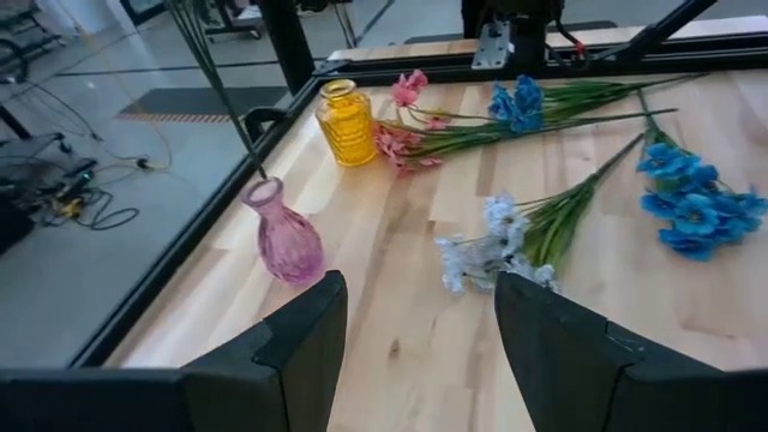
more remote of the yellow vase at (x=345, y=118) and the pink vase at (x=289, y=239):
The yellow vase.
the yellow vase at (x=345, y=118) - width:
6.8 cm.
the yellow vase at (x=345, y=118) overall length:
11.2 cm.
